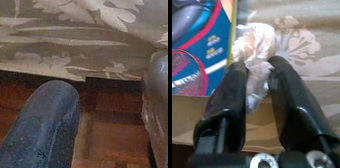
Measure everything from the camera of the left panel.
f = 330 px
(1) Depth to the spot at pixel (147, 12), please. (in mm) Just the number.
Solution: 298
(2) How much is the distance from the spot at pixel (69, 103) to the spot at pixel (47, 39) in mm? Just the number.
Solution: 297
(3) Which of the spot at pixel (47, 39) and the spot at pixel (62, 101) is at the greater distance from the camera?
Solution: spot at pixel (47, 39)
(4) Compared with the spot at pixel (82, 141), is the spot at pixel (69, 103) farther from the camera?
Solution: No.
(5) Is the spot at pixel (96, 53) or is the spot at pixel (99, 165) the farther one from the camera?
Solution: spot at pixel (99, 165)
